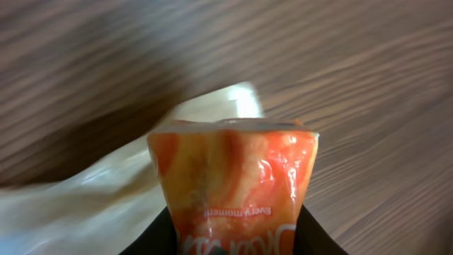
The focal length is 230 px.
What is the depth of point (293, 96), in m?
0.185
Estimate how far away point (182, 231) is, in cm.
6.6
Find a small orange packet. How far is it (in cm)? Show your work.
Position in the image: (235, 163)
Endpoints: (162, 187), (306, 187)
Span in the image = 306 − 162 = 144 px
Real span ≈ 4.3 cm
Depth = focal length × real span ÷ span in the image = 230 × 4.3 ÷ 144 = 6.9 cm
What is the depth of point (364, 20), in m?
0.184
